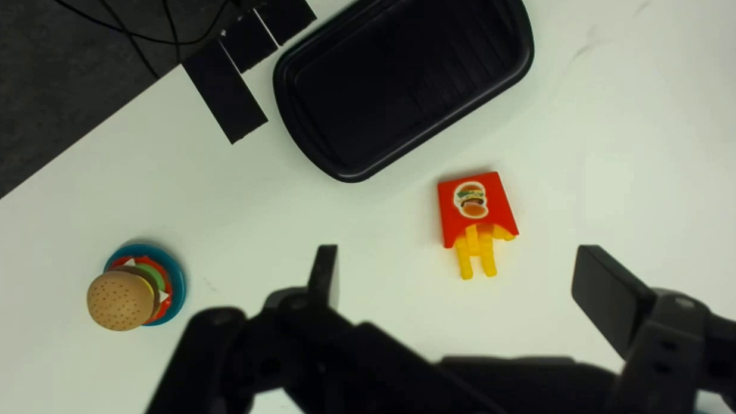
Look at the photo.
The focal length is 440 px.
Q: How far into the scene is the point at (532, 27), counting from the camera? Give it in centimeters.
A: 44.3
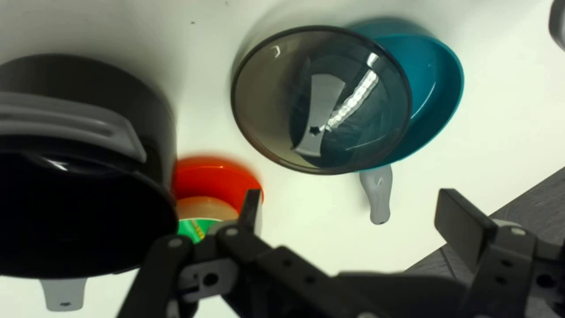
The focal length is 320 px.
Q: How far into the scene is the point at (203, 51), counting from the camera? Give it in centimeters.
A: 19.0
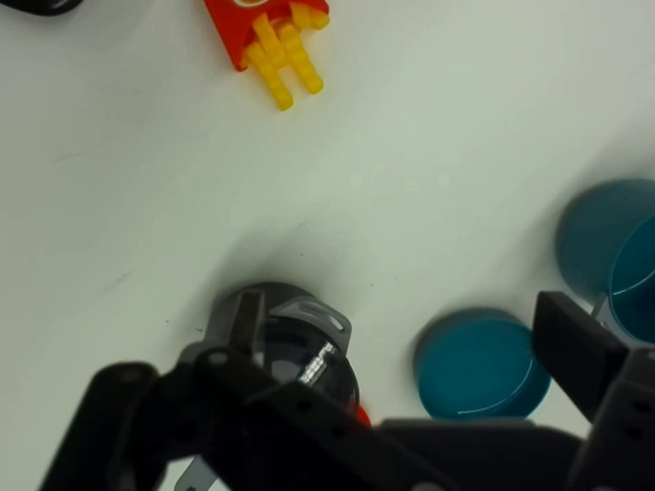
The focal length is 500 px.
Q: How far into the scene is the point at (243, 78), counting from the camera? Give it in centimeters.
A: 36.8
